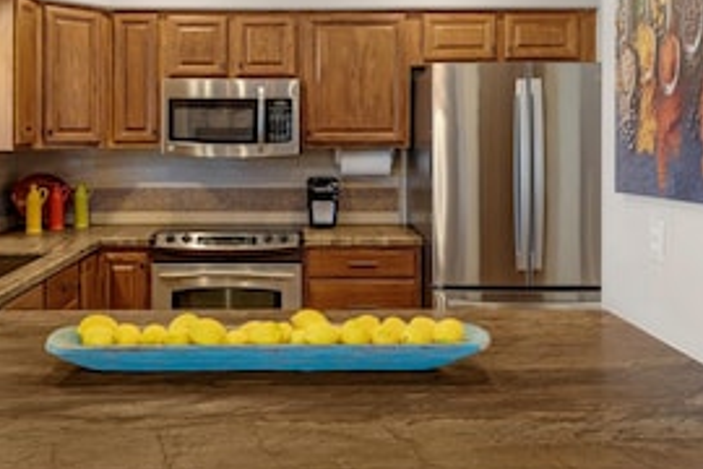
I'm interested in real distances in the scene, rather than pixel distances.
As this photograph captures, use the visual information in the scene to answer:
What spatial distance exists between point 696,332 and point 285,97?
113 inches

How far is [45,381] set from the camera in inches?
54.4

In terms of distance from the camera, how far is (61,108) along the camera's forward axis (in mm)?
3913

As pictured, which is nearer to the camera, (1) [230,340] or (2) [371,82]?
(1) [230,340]

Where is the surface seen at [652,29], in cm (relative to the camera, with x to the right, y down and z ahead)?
(67, -47, 176)

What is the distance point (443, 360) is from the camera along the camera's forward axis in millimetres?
1455

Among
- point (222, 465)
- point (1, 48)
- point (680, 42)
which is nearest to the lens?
point (222, 465)

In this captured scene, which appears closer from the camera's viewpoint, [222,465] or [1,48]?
[222,465]

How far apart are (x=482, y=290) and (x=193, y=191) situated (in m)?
1.90

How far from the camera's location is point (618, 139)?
1963mm

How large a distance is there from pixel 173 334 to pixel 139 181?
327cm

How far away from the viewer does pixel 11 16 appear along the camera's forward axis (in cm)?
341

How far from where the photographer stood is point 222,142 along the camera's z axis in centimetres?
414

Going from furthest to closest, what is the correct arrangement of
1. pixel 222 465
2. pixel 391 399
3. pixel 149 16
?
pixel 149 16
pixel 391 399
pixel 222 465

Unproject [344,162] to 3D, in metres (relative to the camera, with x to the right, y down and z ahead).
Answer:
(-0.06, -0.44, 4.53)

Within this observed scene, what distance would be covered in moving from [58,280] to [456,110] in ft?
6.43

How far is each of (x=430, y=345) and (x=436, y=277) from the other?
7.42 ft

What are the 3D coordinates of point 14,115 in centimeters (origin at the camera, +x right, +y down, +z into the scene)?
(-162, -57, 351)

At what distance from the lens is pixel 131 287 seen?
386 cm

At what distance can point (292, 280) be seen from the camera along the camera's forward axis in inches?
154

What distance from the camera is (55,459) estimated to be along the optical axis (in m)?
1.03

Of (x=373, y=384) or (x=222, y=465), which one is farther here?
(x=373, y=384)

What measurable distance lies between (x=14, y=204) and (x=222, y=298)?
1.36m
